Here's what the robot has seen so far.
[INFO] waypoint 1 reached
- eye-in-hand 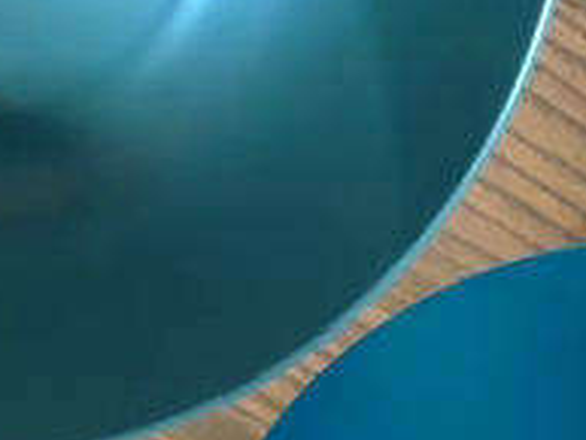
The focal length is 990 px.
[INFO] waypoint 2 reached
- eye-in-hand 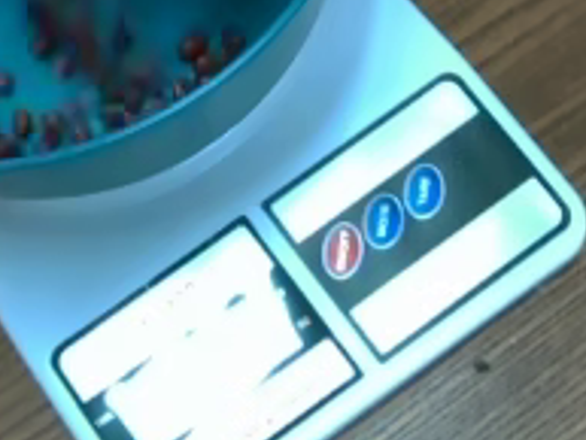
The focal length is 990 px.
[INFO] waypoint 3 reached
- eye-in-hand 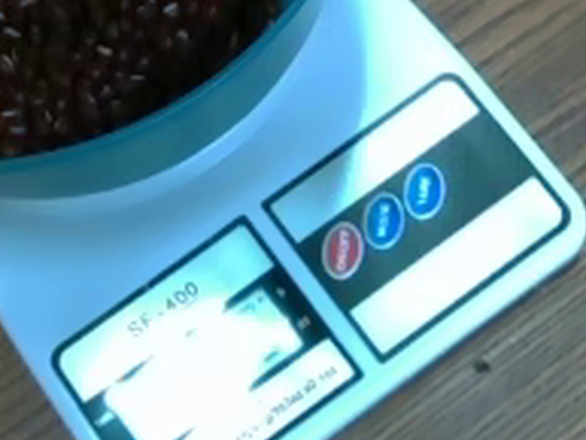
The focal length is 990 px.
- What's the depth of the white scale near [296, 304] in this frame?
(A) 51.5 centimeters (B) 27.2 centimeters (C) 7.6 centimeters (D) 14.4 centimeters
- (B) 27.2 centimeters
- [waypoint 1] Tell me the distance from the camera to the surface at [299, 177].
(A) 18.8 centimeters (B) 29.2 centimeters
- (A) 18.8 centimeters
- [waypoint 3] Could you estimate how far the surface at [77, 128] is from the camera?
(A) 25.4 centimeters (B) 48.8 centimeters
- (A) 25.4 centimeters
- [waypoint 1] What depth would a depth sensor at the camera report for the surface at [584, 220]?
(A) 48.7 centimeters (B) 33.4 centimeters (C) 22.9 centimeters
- (B) 33.4 centimeters
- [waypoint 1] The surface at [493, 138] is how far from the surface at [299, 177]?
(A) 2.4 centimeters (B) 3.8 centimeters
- (B) 3.8 centimeters
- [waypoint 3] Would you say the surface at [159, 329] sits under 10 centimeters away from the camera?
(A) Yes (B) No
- (B) No
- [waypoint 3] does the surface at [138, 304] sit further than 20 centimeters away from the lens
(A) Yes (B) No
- (A) Yes
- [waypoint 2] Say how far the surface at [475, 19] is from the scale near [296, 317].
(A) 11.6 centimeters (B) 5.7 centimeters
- (A) 11.6 centimeters
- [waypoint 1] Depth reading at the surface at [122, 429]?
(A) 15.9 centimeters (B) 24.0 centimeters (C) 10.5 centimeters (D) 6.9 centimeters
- (A) 15.9 centimeters
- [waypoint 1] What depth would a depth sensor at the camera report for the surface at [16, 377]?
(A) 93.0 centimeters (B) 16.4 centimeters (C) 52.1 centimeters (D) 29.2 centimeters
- (B) 16.4 centimeters
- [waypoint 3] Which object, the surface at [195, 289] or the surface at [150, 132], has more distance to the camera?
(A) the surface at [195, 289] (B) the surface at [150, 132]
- (A) the surface at [195, 289]
